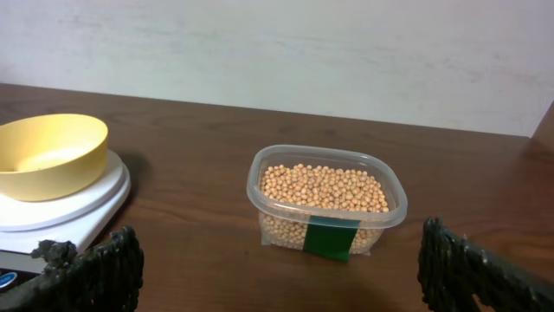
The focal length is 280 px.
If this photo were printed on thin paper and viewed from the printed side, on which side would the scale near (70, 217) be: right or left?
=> Left.
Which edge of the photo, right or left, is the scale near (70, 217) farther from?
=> Right.
